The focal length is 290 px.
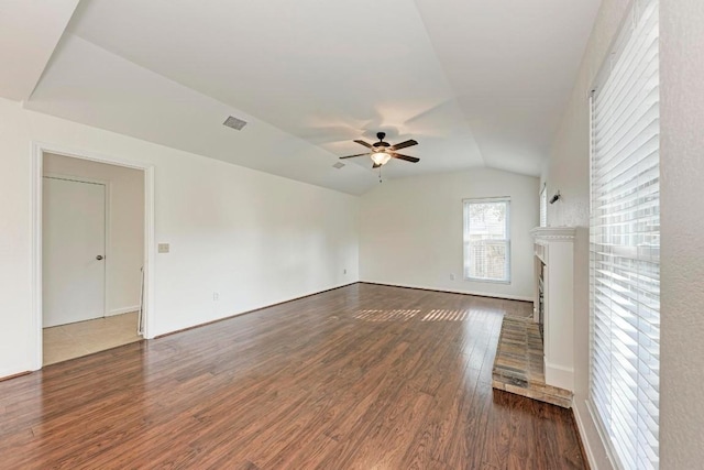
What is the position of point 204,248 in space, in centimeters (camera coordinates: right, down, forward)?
(-219, 20, 436)

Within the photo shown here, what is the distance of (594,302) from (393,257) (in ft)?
19.3

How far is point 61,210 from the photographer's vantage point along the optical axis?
170 inches

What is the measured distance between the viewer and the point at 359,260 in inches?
319

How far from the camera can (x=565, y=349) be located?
87.3 inches

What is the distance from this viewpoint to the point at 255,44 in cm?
223

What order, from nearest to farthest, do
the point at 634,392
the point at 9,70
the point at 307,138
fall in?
the point at 634,392, the point at 9,70, the point at 307,138

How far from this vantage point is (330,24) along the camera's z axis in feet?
6.58

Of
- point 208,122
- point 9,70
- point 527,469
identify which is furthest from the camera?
point 208,122

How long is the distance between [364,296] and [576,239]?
4.60 metres

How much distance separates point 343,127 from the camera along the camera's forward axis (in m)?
3.93

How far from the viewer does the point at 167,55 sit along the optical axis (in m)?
2.41

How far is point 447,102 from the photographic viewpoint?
311 cm

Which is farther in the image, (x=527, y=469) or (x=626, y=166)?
(x=527, y=469)

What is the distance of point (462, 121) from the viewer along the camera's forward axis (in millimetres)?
3629

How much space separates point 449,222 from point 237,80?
5254mm

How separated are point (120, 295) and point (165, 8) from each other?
477cm

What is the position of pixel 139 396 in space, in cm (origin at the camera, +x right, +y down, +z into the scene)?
(-175, 133, 242)

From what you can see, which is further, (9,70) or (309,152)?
(309,152)

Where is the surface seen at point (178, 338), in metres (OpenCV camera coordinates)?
(-2.20, 1.31, 3.73)

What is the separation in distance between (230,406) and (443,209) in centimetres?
574

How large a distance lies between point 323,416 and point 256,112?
128 inches
